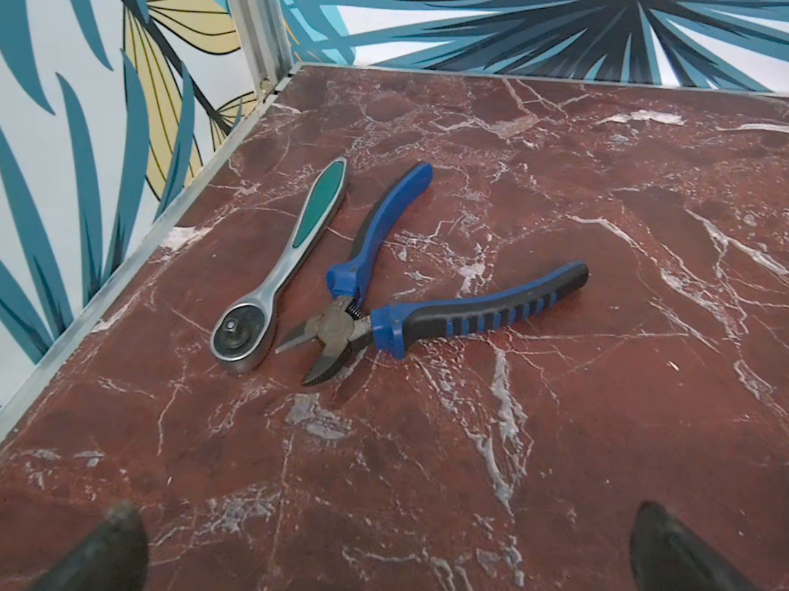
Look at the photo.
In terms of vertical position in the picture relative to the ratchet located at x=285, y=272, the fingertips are further down.
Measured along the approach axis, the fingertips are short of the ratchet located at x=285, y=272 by 172 millimeters.
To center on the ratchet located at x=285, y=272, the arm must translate left.
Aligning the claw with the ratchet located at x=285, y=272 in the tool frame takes 54 millimeters to the left and 45 millimeters down.
